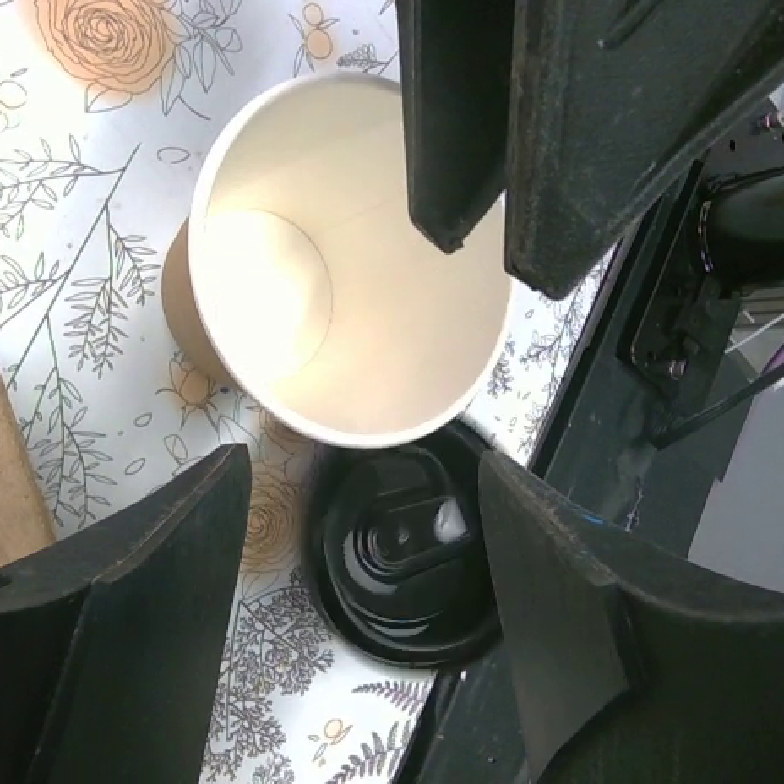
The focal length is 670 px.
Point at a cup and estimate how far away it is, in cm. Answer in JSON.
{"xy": [308, 294], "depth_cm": 24.7}
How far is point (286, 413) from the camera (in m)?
0.146
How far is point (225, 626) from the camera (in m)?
0.129
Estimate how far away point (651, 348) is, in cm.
34.1
